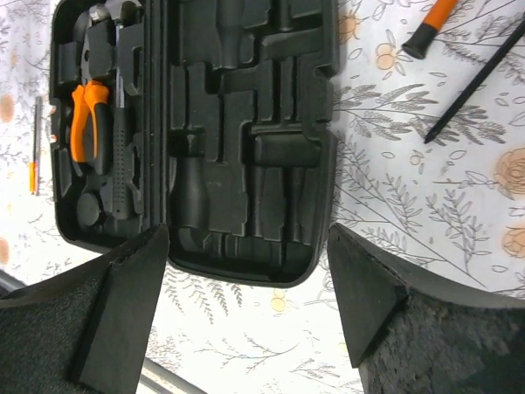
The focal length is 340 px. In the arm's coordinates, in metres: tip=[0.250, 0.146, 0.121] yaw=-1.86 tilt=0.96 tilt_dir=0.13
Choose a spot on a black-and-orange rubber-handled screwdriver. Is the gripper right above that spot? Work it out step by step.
Black-and-orange rubber-handled screwdriver: pixel (417, 44)
Going straight down, the gripper lands at: (314, 214)
Gap right in the image ≈ 0.059 m
Gap up in the image ≈ 0.103 m
Image right, in the arm's axes = (cos(yaw), sin(yaw)) = (cos(-1.86), sin(-1.86)) = (-0.285, -0.958)
Image up, in the arm's axes = (-sin(yaw), cos(yaw)) = (0.958, -0.285)
Move = gap right × image right + gap up × image up = 0.059 × (-0.285, -0.958) + 0.103 × (0.958, -0.285) = (0.082, -0.086) m
Goal = tip + move = (0.250, 0.146) + (0.082, -0.086) = (0.332, 0.060) m
Distance to move = √(0.082² + (-0.086)²) = 0.119 m
Lined up (within 0.02 m)? 0.119 ≥ 0.02, so no
